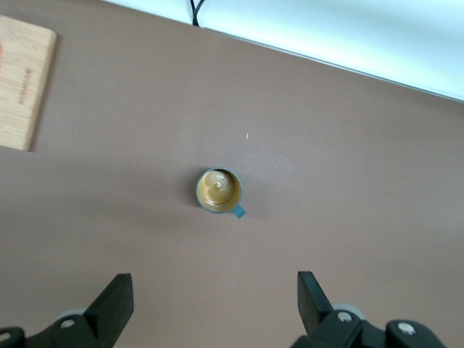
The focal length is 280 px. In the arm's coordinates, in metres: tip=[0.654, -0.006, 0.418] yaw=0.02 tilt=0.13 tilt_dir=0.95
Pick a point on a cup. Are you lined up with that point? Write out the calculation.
Cup: at (220, 188)
Going straight down, the gripper lands at: (210, 202)
Error right in the image ≈ 0.019 m
Error up in the image ≈ 0.027 m
Image right, in the arm's axes = (cos(yaw), sin(yaw)) = (cos(0.02), sin(0.02)) = (1.000, 0.020)
Image up, in the arm's axes = (-sin(yaw), cos(yaw)) = (-0.020, 1.000)
Move = error right · image right + error up · image up = 0.019 · (1.000, 0.020) + 0.027 · (-0.020, 1.000) = (0.018, 0.027) m
Goal = tip + move = (0.654, -0.006) + (0.018, 0.027) = (0.672, 0.021) m
Distance to move = √(0.018² + 0.027²) = 0.032 m
Lined up (within 0.02 m)? 0.032 ≥ 0.02, so no
